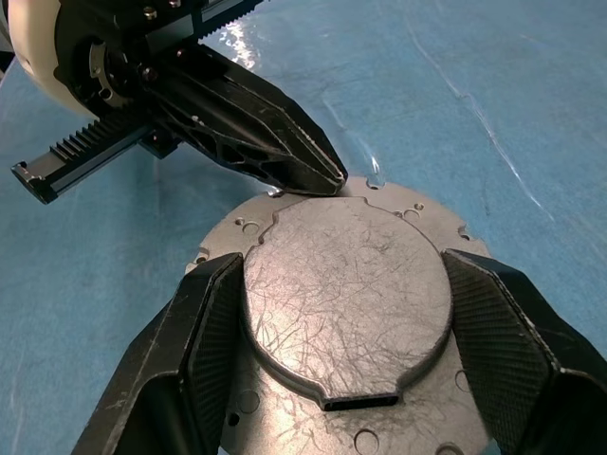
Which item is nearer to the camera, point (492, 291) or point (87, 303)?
point (492, 291)

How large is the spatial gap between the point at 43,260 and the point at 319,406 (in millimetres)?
158

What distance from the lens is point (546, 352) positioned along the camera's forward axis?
0.198ft

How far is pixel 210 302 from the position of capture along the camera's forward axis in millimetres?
76

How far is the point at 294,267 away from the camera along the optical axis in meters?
0.10

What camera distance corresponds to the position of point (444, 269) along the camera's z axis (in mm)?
94

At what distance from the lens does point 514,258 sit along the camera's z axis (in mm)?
143

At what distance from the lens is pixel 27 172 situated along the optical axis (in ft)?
0.38

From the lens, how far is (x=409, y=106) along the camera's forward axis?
203 millimetres

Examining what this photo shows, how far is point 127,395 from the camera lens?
0.06 metres

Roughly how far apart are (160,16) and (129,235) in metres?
0.10

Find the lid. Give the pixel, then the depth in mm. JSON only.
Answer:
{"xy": [346, 304], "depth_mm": 89}

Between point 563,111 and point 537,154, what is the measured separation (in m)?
0.04

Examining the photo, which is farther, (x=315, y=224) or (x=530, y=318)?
(x=315, y=224)

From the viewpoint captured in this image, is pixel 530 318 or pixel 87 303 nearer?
pixel 530 318

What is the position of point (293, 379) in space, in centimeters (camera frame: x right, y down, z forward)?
(-0.1, 3.1, 7.9)

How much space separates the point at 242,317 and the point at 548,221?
13.2cm

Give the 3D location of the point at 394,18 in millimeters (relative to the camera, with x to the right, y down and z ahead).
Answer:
(68, -153, 263)
